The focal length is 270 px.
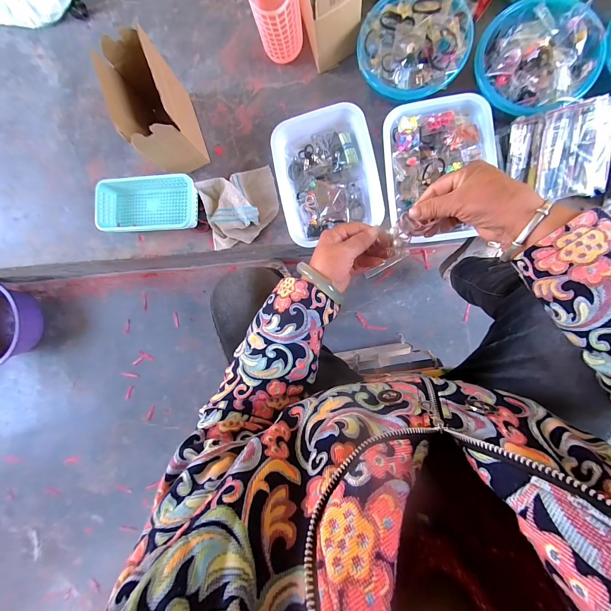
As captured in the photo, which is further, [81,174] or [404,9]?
[81,174]

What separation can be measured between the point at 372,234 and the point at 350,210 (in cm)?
31.6

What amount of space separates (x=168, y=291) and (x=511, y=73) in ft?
3.38

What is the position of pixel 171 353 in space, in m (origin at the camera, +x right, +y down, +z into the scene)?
(-0.462, 0.167, 0.922)

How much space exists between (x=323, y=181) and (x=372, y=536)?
2.132 ft

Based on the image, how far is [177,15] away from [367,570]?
1.09 m

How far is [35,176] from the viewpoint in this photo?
2.467 ft

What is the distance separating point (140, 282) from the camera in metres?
0.91

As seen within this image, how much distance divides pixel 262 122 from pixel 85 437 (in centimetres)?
118.3

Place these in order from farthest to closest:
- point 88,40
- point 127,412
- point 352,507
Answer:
point 127,412, point 88,40, point 352,507

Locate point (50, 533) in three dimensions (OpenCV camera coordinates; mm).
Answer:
(-980, 877, 1026)

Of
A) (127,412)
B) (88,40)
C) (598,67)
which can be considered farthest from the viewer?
(127,412)

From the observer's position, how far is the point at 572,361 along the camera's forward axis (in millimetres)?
292

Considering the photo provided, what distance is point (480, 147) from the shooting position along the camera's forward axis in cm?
55.7

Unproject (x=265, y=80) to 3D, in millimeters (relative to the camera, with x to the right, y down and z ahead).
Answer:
(-101, -575, 683)

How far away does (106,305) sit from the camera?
3.014ft

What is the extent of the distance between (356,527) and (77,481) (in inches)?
51.78

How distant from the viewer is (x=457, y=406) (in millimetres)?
238

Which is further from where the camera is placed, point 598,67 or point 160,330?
point 160,330

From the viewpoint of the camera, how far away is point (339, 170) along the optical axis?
0.63 metres

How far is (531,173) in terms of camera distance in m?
0.53

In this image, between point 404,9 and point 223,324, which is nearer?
point 223,324

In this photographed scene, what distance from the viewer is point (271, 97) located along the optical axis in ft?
2.19
